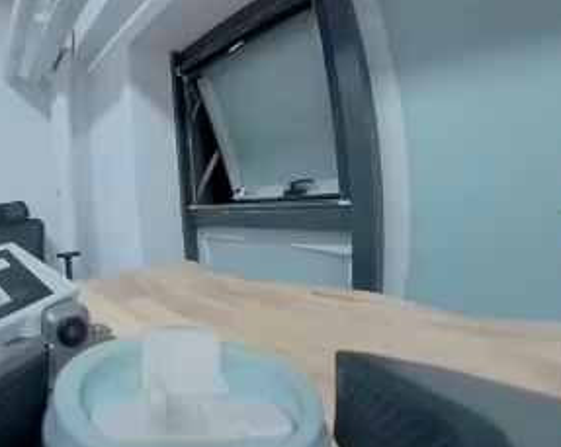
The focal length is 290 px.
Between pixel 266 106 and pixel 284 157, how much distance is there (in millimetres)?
253

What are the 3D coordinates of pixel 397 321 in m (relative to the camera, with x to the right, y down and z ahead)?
(0.217, 0.174, 0.541)

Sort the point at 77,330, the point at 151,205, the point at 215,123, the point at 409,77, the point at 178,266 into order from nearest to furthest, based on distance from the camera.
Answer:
the point at 77,330 → the point at 409,77 → the point at 178,266 → the point at 151,205 → the point at 215,123

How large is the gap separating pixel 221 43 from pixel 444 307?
132.3 centimetres

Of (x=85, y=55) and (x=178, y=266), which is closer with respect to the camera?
(x=178, y=266)

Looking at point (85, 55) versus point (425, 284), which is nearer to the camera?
point (425, 284)

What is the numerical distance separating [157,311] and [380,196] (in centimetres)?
72.0

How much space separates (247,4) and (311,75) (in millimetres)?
421

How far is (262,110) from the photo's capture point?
1361 mm

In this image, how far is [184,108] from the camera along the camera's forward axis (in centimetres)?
140.9

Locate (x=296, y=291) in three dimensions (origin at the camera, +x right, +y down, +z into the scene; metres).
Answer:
(0.041, 0.165, 0.729)

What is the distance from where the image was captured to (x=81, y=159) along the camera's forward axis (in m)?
1.616

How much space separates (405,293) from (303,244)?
39.7 centimetres

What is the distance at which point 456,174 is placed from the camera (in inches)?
33.66

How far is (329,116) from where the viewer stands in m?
1.185

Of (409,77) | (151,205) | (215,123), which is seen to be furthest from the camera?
(215,123)

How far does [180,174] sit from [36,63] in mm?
1331

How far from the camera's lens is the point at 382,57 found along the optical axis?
0.902m

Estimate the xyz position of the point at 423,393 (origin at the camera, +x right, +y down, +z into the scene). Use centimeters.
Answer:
(3.0, 3.4, 5.6)

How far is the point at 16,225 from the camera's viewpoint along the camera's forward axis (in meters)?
1.371

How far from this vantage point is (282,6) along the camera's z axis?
0.984 metres

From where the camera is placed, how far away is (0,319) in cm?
10.2
